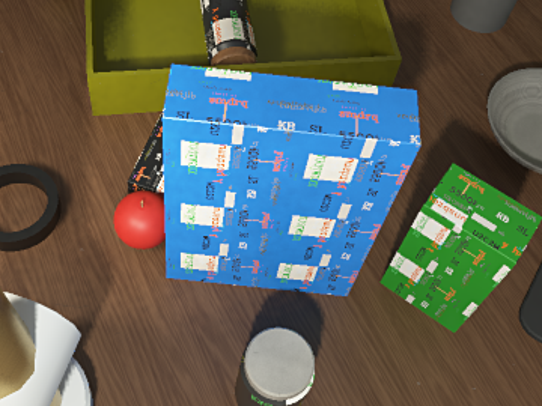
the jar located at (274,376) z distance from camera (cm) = 67.5
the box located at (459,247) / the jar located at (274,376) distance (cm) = 20.7
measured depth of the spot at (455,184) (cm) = 70.6
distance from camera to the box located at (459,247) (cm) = 70.6
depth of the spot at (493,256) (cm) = 68.5
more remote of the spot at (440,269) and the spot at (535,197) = spot at (535,197)
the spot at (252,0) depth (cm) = 103.5
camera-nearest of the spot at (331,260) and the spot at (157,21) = spot at (331,260)
